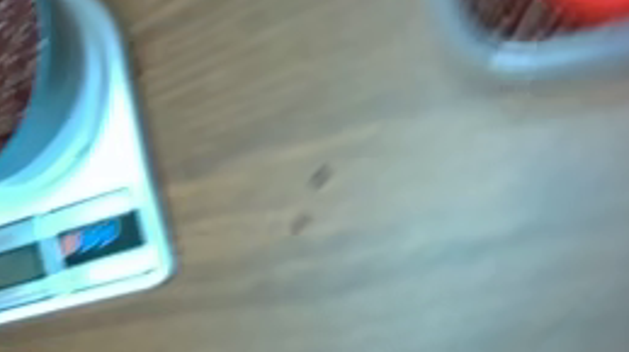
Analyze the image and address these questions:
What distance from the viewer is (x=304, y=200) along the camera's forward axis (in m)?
0.466

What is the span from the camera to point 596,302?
1.391ft

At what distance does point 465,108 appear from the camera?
17.74 inches

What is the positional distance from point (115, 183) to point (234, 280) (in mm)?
94

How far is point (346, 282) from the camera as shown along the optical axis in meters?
0.455

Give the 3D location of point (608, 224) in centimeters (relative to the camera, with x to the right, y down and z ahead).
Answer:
(14.1, 2.5, 42.8)

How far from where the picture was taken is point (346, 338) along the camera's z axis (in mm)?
451

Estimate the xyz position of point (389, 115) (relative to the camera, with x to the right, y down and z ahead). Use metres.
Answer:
(0.039, -0.033, 0.460)

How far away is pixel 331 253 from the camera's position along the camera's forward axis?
0.458 m

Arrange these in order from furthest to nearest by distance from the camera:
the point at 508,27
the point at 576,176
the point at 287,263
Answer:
the point at 287,263 > the point at 576,176 > the point at 508,27

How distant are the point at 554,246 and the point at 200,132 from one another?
20.7 centimetres

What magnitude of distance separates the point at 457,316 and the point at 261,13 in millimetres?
209

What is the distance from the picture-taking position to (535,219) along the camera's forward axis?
43.5cm

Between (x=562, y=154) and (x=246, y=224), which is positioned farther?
(x=246, y=224)

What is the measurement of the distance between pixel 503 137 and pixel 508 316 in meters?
0.094

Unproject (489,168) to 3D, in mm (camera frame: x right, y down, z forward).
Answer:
(88, -3, 444)

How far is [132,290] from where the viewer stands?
1.549 feet

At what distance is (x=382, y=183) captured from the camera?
457 mm

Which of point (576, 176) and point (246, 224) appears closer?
point (576, 176)

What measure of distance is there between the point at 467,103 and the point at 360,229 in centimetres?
8.7

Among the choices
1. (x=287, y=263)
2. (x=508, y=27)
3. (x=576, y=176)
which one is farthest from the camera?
(x=287, y=263)

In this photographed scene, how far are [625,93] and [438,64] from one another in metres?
0.091

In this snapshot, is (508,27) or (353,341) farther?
(353,341)
